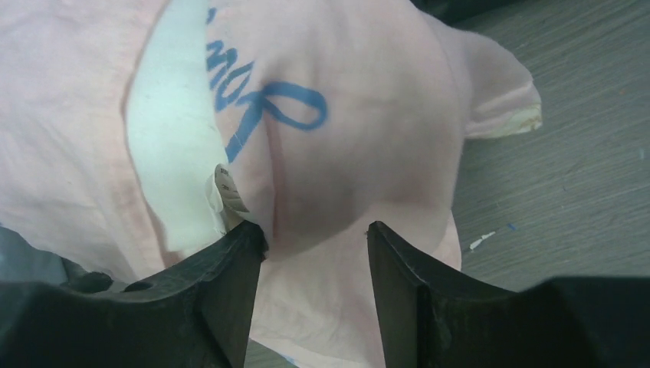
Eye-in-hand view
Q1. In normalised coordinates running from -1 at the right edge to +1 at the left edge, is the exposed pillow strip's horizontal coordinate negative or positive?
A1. positive

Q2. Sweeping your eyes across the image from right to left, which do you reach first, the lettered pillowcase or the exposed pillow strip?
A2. the lettered pillowcase

